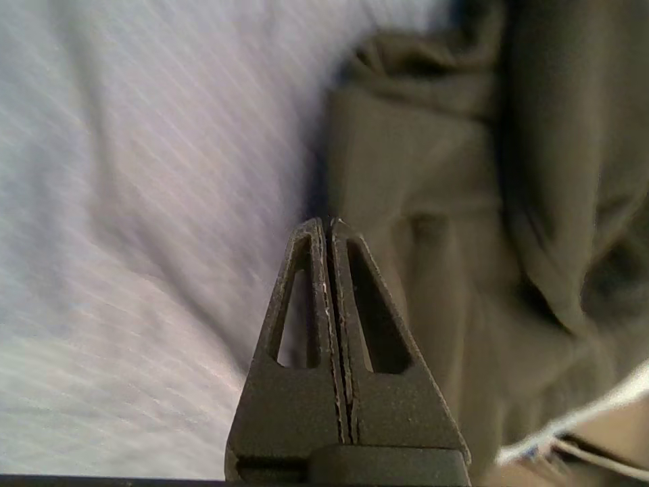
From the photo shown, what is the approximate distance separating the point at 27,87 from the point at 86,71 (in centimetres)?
2.1

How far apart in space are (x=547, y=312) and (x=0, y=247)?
11.78 inches

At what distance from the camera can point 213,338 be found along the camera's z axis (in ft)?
0.638

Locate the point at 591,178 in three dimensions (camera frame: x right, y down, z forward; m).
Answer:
(0.152, -0.037, 0.269)

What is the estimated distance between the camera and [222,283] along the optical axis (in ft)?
0.650

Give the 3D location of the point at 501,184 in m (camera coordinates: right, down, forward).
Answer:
(0.106, -0.036, 0.281)

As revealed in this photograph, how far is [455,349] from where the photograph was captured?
247 mm

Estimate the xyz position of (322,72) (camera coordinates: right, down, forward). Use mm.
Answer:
(-2, -84, 218)

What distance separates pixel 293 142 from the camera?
212mm

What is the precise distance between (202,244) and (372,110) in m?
0.098

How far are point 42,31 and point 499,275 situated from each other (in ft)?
0.857

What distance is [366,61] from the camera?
8.77 inches

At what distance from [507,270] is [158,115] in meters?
0.221

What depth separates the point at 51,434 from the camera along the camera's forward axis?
16.2 centimetres

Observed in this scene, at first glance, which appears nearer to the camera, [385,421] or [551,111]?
[385,421]

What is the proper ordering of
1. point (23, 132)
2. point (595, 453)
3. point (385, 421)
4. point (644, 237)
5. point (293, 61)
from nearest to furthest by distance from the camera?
point (385, 421), point (23, 132), point (293, 61), point (644, 237), point (595, 453)

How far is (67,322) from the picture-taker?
0.158 m

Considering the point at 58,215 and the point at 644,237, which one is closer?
the point at 58,215

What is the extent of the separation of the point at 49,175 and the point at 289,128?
10.5 centimetres

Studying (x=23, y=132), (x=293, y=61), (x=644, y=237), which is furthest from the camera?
(x=644, y=237)

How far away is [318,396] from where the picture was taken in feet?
0.258

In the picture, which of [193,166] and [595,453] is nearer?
[193,166]

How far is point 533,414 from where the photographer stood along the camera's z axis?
33.1cm
